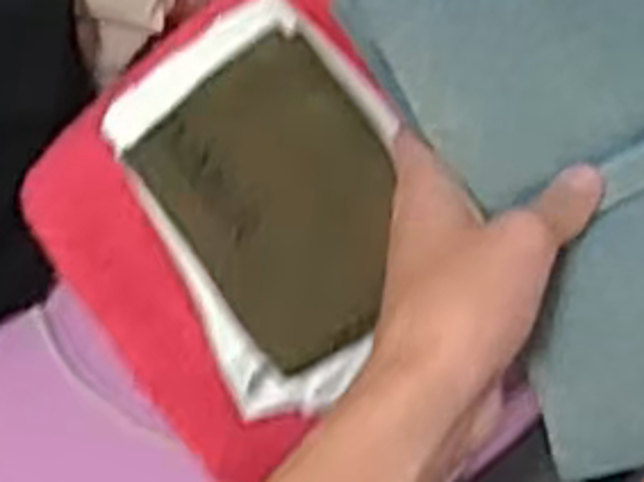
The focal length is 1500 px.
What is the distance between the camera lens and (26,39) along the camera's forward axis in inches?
32.45

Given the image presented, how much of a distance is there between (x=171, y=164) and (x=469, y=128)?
238mm

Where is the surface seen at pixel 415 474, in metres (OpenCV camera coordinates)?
(0.027, 0.068, 0.445)

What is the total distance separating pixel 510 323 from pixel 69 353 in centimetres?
48.1

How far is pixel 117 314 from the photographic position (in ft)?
2.585

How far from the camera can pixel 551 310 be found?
53.3cm

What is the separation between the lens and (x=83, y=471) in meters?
0.926

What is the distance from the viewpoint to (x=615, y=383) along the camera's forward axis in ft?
1.735

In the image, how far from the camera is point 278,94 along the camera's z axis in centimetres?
70.7

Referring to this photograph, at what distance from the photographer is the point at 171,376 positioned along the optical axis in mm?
780

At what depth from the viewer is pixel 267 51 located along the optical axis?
70.7 cm

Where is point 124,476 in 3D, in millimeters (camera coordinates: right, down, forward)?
(-121, 144, 921)

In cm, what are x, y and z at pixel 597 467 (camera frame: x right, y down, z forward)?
(9.6, 7.9, 53.1)

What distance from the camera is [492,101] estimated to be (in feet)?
1.716

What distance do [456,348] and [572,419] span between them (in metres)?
0.094
